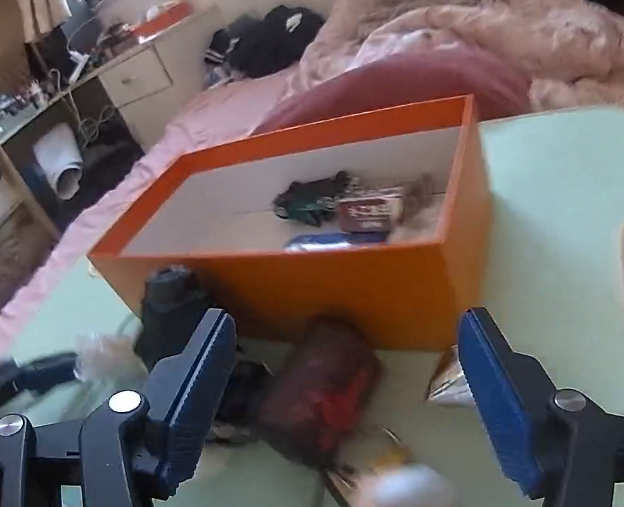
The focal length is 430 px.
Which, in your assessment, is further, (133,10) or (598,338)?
(133,10)

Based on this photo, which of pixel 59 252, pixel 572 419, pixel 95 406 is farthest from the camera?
pixel 59 252

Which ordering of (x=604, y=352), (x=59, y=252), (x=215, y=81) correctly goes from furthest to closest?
(x=215, y=81) > (x=59, y=252) > (x=604, y=352)

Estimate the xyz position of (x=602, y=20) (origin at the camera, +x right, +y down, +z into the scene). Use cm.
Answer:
(53.2, -41.8, 56.3)

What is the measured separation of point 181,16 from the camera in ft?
4.792

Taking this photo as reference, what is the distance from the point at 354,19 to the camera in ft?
3.671

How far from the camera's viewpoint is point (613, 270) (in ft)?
0.563

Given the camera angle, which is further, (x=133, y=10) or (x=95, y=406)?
(x=133, y=10)

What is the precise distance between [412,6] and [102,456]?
120.8 cm

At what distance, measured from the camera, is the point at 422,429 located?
0.163m

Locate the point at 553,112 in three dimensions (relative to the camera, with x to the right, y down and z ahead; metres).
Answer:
(0.190, -0.108, 0.286)

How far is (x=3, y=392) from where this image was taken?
0.702 feet

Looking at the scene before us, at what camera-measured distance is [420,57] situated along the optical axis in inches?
14.90

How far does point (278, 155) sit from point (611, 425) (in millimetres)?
271

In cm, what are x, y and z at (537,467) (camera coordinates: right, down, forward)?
(3.8, 3.9, 6.0)

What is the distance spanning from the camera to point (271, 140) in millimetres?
292

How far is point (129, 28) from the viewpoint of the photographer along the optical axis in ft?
4.735

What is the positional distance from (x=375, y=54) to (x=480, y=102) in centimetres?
42.8

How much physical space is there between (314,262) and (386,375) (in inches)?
2.62

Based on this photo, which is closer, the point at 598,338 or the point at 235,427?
the point at 598,338

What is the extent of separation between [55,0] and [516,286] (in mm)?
2168

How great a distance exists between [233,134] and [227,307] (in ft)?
2.926

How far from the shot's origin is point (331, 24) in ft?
3.757
